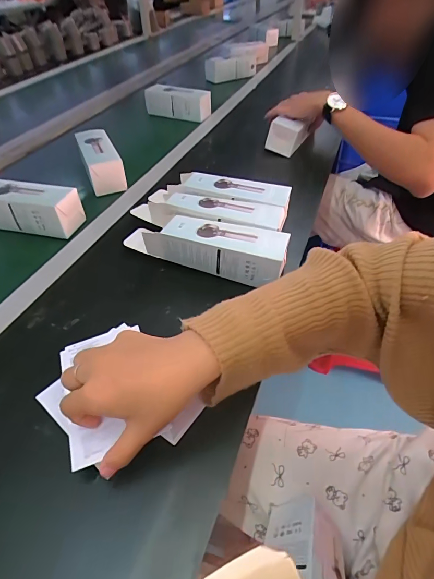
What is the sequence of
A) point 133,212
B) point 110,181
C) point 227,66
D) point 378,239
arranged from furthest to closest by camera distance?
point 227,66, point 378,239, point 110,181, point 133,212

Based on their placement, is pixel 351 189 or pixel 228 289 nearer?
pixel 228 289

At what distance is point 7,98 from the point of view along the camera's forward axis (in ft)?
3.815

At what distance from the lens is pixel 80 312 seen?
0.445 metres

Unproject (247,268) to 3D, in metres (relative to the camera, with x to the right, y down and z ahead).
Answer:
(0.039, -0.027, 0.453)

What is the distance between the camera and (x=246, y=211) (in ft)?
1.641

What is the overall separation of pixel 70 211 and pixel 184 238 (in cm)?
21.3

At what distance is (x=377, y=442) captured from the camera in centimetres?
47.2

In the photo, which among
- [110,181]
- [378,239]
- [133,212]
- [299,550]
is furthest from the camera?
[378,239]

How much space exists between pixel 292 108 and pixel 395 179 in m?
0.263

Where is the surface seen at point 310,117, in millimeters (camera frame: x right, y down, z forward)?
(194, -359, 735)

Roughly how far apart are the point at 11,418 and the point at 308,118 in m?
0.735

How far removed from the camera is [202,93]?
2.844ft

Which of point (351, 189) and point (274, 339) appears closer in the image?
point (274, 339)

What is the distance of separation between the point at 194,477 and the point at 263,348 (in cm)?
14.1

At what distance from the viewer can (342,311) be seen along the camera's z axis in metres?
0.323

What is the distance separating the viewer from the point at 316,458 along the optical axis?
0.439m

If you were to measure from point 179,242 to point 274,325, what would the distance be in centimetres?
20.6

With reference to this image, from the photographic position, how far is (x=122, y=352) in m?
0.285

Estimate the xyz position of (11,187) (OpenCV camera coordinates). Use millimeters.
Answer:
(-319, -159, 547)

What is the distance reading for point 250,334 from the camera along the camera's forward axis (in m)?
0.286

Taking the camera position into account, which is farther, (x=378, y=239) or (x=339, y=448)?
(x=378, y=239)

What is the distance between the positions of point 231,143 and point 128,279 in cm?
54.3
